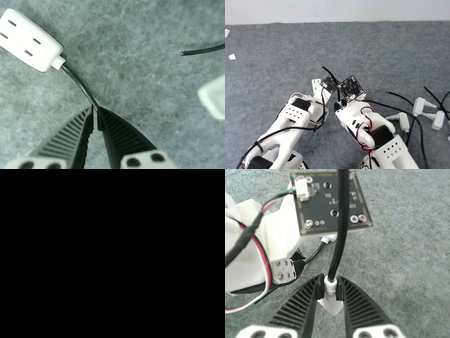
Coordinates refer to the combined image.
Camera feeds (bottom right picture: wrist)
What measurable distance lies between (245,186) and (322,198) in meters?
0.299

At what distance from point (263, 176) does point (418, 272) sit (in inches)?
13.29

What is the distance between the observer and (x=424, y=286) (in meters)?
0.229

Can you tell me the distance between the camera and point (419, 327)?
20.9cm

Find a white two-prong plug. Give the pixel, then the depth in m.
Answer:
(329, 304), 0.136 m

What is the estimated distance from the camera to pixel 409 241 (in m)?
0.258

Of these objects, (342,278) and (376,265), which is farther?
(376,265)

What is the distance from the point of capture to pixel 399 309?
0.712 ft

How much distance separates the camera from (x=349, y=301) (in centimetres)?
10.1

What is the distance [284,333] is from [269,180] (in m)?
0.324

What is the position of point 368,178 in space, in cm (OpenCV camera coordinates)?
(6.4, -14.2, 31.3)

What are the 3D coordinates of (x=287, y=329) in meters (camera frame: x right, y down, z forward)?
(-0.022, 0.035, 0.074)

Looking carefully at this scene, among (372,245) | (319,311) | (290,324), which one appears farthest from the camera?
(372,245)

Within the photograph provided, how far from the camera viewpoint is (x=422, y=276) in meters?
0.235

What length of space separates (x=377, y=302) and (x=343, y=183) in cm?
18.9

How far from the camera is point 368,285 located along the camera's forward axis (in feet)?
0.753

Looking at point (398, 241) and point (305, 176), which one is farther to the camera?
point (398, 241)

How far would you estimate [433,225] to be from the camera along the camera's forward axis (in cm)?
27.0
